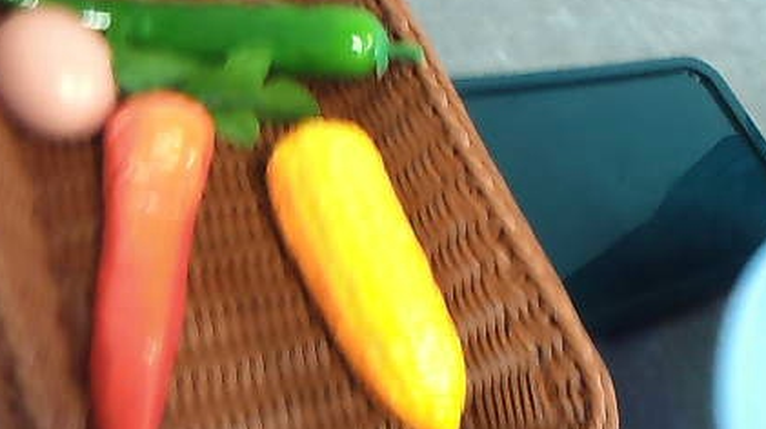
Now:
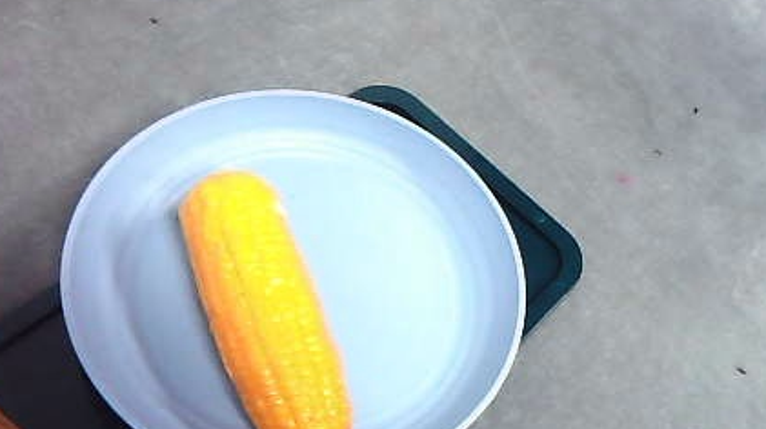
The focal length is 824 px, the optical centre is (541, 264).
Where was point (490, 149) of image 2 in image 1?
[765, 142]
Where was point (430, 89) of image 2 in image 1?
[730, 84]
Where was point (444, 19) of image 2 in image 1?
[750, 45]
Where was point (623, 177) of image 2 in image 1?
out of view
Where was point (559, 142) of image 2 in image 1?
out of view
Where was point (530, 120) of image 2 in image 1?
out of view
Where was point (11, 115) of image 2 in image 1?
out of view
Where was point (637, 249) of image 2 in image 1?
out of view
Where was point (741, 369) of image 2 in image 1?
out of view
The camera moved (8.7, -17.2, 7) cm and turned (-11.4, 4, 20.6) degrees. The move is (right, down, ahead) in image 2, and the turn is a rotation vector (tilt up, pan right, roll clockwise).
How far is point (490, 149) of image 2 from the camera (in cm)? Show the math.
In image 1: (765, 142)
Lens distortion: small
With the camera's turn undone = (765, 142) rotated by (11.4, -4, -20.6) degrees = (627, -92)
Shift in y = -92 - 149 = -241 px
Pixels from centre = -92 - 264 = -356 px
Depth = (focal length * move down - pixels from centre * move ahead) / shift = (824 * (-17.2) - (-356) * 7) / (-241) = (-14172.8 - (-2492)) / (-241) = -11680.8 / (-241) = 48.5 cm
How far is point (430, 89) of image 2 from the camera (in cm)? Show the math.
In image 1: (730, 84)
Lens distortion: small
With the camera's turn undone = (730, 84) rotated by (11.4, -4, -20.6) degrees = (573, -141)
Shift in y = -141 - 89 = -230 px
Pixels from centre = -141 - 264 = -405 px
Depth = (focal length * move down - pixels from centre * move ahead) / shift = (824 * (-17.2) - (-405) * 7) / (-230) = (-14172.8 - (-2835)) / (-230) = -11337.8 / (-230) = 49.3 cm
